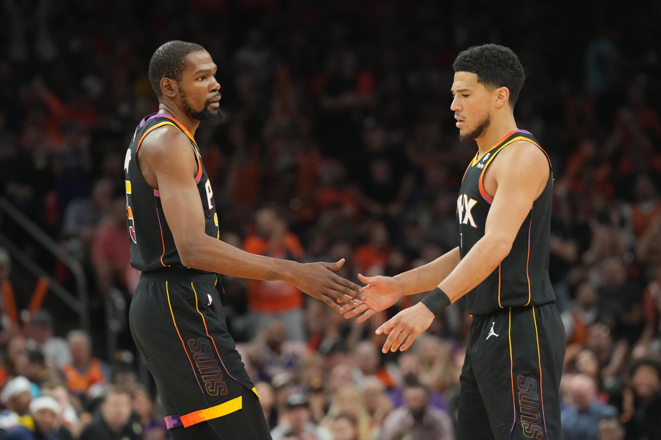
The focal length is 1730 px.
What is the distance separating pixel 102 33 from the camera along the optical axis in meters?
30.3

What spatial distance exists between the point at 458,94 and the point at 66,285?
51.8ft

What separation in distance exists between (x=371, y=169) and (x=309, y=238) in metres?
2.19

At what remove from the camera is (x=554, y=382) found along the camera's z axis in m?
9.11

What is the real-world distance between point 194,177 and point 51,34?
69.3ft

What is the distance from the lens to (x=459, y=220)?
395 inches

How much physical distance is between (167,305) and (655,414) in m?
9.89

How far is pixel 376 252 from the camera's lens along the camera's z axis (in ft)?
81.7

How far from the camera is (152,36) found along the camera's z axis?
31.0 meters

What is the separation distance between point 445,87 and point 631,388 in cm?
1306

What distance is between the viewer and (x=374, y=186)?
27172 millimetres

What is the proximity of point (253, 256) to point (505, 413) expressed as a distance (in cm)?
156

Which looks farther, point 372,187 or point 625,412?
point 372,187

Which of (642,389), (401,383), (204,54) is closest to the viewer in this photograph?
(204,54)

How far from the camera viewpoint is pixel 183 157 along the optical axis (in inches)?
354

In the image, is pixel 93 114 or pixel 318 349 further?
pixel 93 114

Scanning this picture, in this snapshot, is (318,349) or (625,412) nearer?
(625,412)

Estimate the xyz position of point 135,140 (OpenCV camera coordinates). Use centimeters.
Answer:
(-107, -44, 945)

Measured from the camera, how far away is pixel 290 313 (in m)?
23.2

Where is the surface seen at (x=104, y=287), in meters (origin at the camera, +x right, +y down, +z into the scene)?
(-3.12, 0.93, 23.78)

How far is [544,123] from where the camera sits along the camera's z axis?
99.3 feet

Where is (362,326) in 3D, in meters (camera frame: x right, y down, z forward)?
(0.43, 1.43, 23.06)

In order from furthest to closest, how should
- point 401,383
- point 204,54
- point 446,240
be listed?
1. point 446,240
2. point 401,383
3. point 204,54
